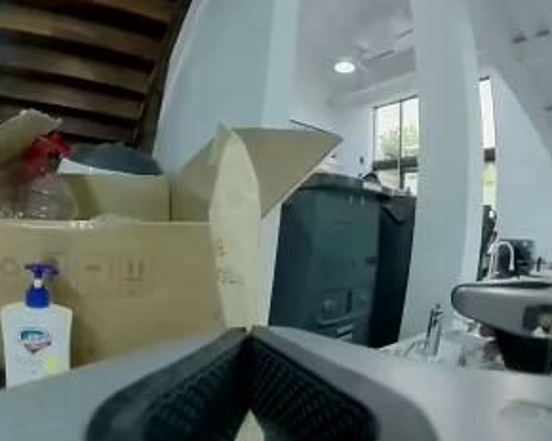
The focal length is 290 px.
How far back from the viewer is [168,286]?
0.42 meters

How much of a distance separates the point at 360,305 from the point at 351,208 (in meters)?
0.41

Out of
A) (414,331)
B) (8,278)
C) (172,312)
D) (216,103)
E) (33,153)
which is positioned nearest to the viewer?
(8,278)

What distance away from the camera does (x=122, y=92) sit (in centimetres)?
177.1

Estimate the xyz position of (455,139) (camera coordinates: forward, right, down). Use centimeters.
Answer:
(112.3, 77.9, -33.0)

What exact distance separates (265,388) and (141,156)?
1358 millimetres

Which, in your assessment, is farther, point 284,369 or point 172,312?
point 172,312

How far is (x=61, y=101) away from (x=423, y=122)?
7.508 ft

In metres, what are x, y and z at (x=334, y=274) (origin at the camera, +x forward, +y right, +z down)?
(1.088, 0.220, 0.206)

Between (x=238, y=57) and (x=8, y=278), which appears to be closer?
(x=8, y=278)

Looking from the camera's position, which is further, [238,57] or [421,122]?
[421,122]

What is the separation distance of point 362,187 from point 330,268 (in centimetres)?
32.8

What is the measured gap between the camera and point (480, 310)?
0.22 m

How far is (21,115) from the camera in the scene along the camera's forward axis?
295 mm

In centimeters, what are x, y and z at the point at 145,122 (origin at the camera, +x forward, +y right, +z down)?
(197.9, -99.6, -75.2)

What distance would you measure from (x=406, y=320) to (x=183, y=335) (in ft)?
3.73

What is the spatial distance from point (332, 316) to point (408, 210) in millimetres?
753

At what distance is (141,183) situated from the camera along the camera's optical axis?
0.87 metres

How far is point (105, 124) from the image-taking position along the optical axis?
1.96m

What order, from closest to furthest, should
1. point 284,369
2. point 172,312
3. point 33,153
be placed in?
point 284,369, point 172,312, point 33,153

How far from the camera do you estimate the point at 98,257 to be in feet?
1.16

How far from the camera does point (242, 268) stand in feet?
0.38

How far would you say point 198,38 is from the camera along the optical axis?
1.44 meters
